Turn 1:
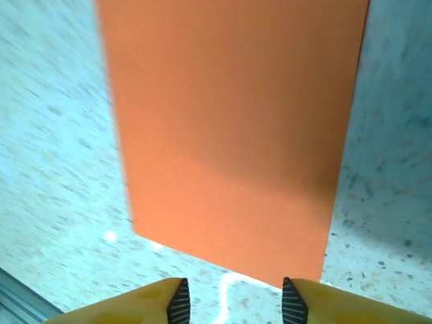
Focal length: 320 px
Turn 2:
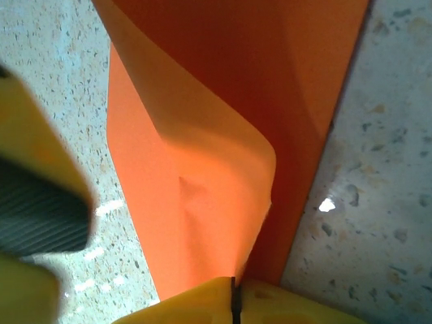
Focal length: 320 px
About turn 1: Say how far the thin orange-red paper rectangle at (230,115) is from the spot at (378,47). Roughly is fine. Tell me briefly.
Around 49 mm.

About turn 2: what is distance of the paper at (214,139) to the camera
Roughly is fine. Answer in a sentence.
Its depth is about 86 mm.

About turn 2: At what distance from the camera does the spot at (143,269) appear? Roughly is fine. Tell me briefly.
Looks like 140 mm.

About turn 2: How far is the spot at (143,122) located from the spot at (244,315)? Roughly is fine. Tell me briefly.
roughly 78 mm

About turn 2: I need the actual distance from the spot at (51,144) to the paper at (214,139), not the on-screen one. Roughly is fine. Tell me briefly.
Around 39 mm, point to point.

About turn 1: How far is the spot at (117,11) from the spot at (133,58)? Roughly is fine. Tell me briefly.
Around 17 mm.

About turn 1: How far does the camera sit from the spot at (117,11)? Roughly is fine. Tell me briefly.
Looks like 119 mm.

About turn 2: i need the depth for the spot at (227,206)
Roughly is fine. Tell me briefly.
Maybe 90 mm.

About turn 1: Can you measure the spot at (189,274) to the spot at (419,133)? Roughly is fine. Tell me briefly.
119 mm

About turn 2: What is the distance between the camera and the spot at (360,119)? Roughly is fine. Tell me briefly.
Estimated at 61 mm.

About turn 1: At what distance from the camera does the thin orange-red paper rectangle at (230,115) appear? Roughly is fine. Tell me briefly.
Close to 109 mm.

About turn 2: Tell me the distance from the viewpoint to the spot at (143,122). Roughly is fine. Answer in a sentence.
It's 118 mm away.

